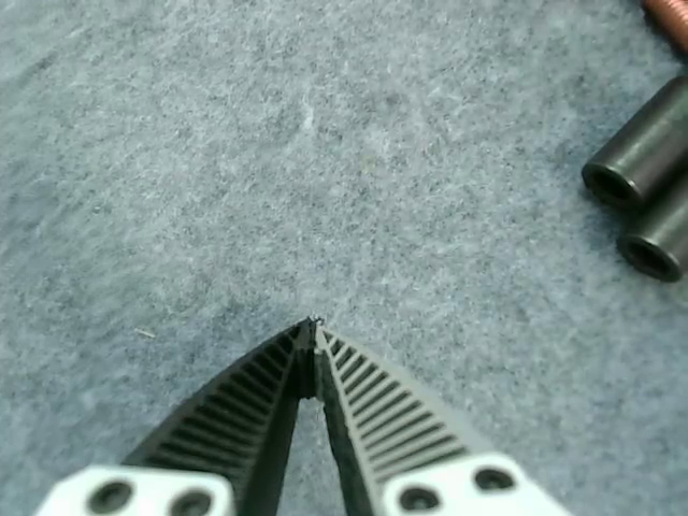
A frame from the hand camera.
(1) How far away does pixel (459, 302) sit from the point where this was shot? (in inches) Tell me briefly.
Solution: The camera is separated from pixel (459, 302) by 5.4 inches.
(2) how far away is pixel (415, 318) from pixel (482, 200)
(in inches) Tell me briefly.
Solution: Pixel (415, 318) lies at a distance from pixel (482, 200) of about 1.5 inches.
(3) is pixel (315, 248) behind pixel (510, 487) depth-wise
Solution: Yes.
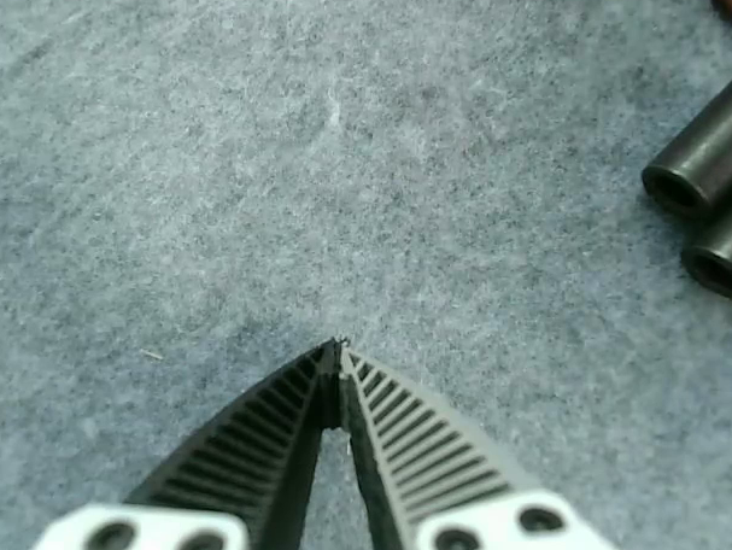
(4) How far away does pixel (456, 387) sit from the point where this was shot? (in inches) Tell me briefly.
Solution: The camera is separated from pixel (456, 387) by 5.4 inches.
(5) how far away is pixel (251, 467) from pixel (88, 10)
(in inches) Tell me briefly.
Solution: Pixel (251, 467) lies at a distance from pixel (88, 10) of about 5.7 inches.
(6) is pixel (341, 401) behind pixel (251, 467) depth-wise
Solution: Yes.
